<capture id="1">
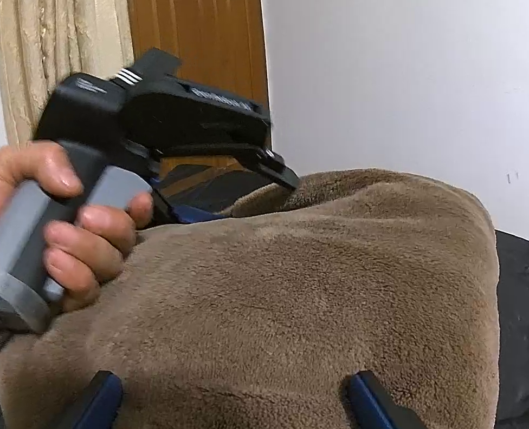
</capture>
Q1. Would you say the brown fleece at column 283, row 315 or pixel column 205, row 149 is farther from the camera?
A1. pixel column 205, row 149

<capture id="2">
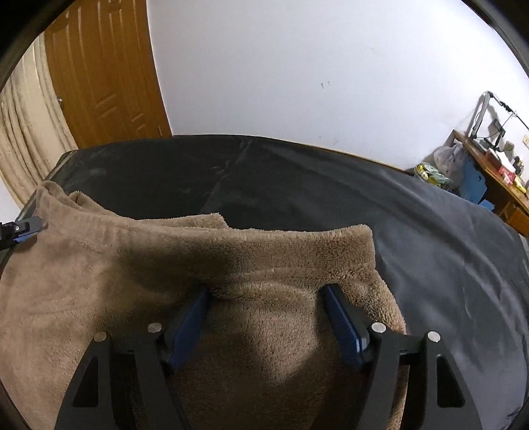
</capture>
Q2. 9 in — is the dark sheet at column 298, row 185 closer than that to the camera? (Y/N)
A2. Y

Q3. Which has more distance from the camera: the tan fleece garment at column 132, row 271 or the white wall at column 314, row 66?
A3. the white wall

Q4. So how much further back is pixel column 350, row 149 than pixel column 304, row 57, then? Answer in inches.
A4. 16.6 in

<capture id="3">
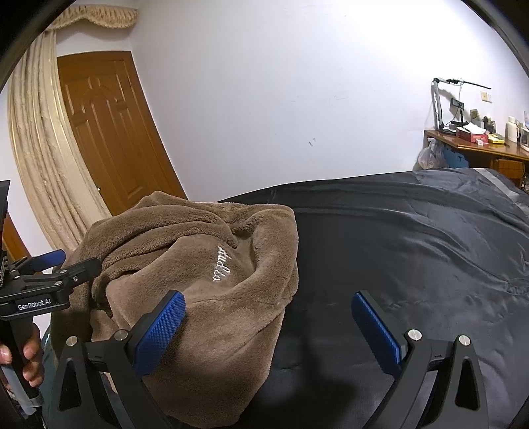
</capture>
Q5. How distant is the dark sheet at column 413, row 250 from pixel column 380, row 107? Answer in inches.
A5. 56.2 in

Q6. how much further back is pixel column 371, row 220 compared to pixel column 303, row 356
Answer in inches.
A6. 4.9 in

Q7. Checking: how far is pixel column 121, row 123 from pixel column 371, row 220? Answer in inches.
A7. 71.5 in

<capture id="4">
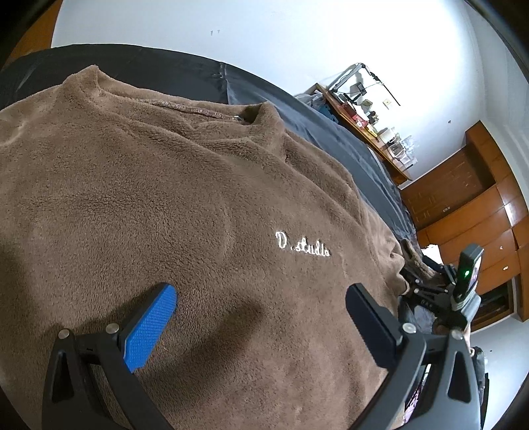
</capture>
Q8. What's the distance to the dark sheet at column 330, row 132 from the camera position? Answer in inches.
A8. 15.9 in

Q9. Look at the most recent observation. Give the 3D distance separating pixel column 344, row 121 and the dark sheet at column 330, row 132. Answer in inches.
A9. 48.5 in

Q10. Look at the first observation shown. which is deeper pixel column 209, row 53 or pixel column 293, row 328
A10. pixel column 209, row 53

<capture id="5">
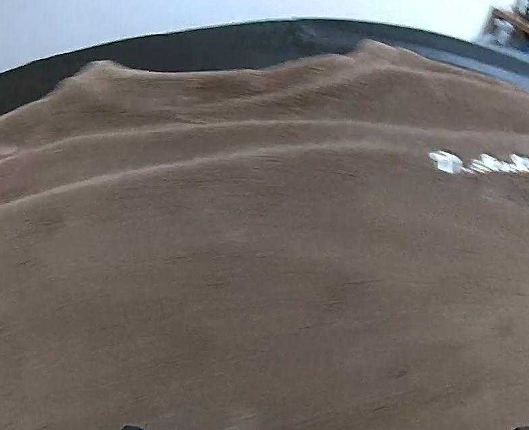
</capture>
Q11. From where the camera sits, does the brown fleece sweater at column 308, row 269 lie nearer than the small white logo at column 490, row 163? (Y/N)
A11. Y

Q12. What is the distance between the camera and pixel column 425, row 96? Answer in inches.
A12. 11.0 in

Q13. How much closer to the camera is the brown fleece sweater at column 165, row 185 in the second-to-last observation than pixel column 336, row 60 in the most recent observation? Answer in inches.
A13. 6.6 in

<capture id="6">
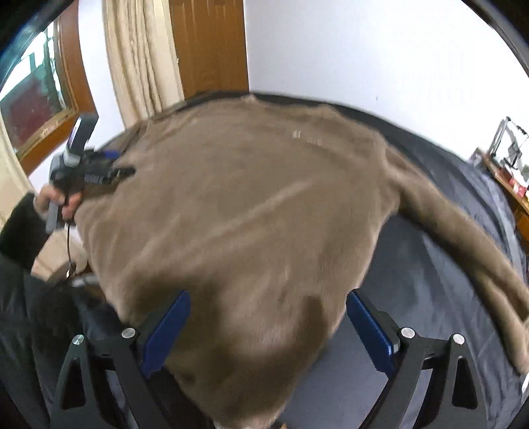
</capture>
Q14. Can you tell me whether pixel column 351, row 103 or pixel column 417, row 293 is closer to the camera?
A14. pixel column 417, row 293

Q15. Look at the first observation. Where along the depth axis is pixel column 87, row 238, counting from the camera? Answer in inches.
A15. 5.3 in

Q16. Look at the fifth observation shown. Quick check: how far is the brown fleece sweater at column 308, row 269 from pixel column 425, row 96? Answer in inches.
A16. 7.0 in

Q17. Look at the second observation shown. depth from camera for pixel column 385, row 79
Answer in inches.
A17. 32.7 in

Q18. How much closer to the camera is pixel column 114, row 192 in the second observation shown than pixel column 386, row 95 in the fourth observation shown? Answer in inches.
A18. 51.5 in

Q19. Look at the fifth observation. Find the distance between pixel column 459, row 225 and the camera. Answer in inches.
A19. 7.8 in

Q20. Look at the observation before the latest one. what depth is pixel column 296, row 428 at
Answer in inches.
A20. 5.1 in

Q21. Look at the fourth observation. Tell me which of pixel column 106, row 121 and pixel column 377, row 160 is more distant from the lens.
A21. pixel column 377, row 160

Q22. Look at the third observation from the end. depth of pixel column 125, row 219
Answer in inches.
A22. 4.0 in

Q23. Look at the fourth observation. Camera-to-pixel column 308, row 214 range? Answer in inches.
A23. 7.6 in

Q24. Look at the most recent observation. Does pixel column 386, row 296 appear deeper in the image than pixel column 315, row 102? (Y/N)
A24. N

